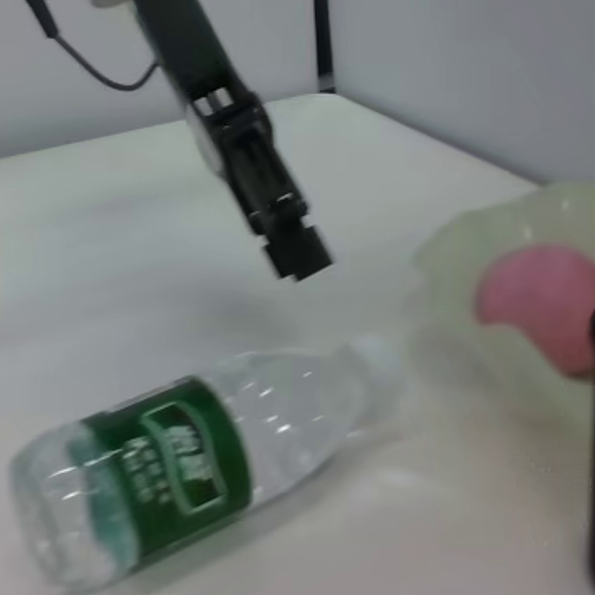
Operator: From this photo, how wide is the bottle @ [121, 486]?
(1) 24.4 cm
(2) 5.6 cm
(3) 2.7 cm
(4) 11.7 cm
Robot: 2
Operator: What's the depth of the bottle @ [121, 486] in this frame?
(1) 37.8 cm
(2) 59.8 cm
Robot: 1
